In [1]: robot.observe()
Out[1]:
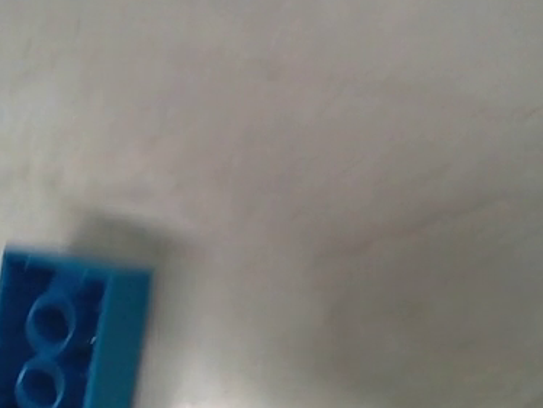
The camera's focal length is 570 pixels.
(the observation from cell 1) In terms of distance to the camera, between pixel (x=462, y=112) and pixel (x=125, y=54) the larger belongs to pixel (x=125, y=54).
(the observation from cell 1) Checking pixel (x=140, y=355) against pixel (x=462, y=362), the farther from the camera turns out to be pixel (x=140, y=355).
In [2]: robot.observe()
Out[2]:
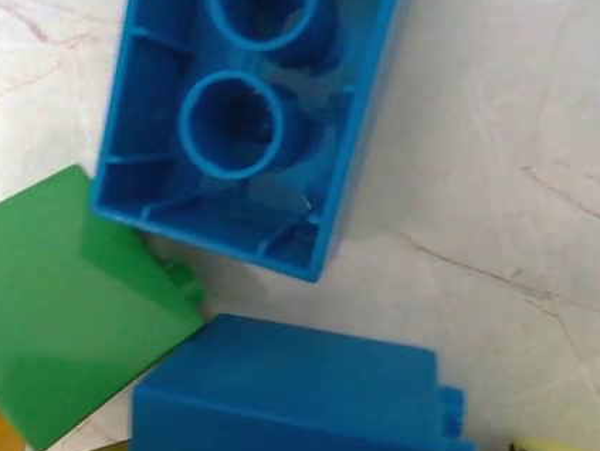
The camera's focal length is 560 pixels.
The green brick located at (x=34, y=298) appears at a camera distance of eight centimetres.
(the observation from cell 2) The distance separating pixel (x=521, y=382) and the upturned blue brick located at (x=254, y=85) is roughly six centimetres.
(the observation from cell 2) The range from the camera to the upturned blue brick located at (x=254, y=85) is seven centimetres.
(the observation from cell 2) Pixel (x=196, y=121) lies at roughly seven centimetres from the camera.
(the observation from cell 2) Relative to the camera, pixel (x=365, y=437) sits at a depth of six centimetres.
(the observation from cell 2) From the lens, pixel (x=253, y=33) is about eight centimetres away.
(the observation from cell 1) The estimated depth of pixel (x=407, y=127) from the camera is fourteen centimetres.
